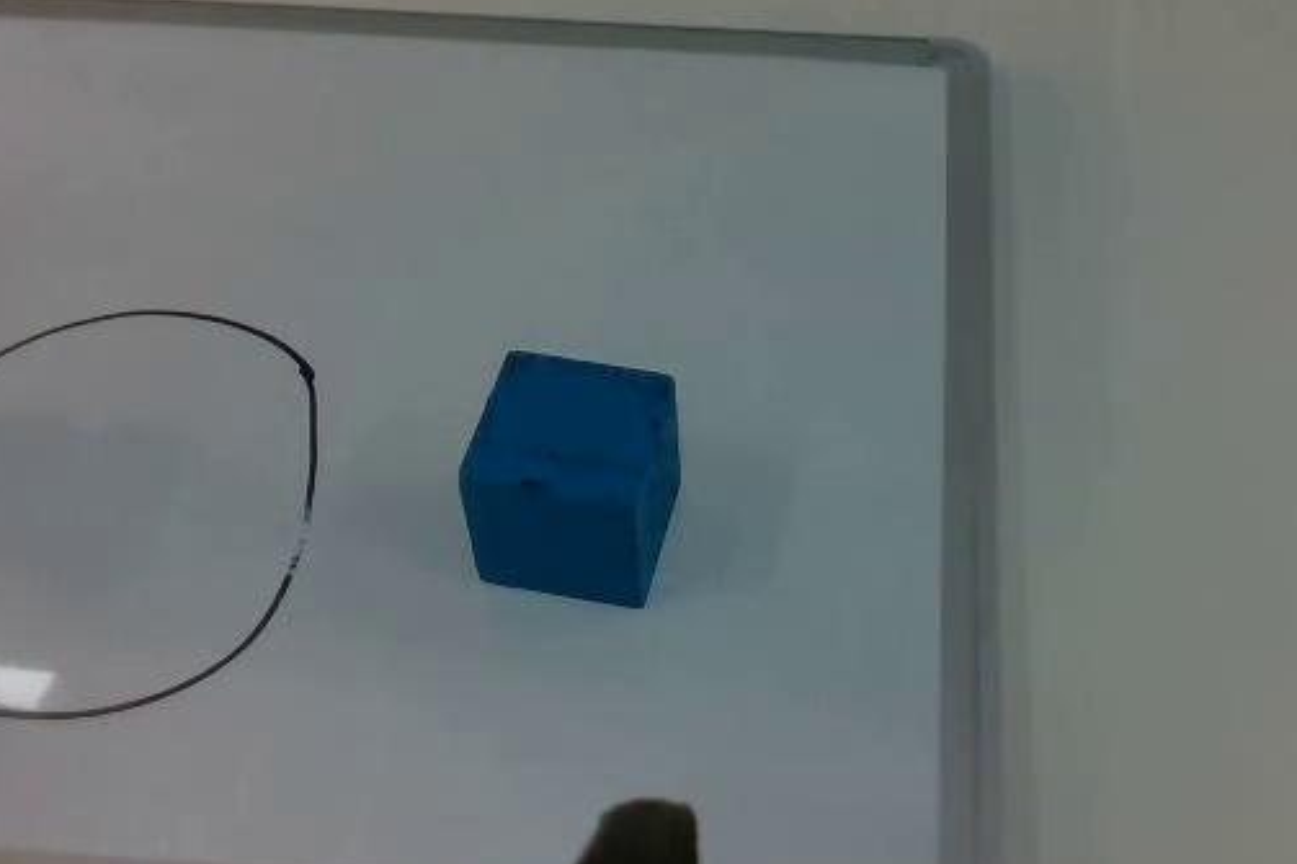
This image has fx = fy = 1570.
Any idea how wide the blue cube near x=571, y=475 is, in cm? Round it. 6
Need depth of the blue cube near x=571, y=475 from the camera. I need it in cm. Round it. 42
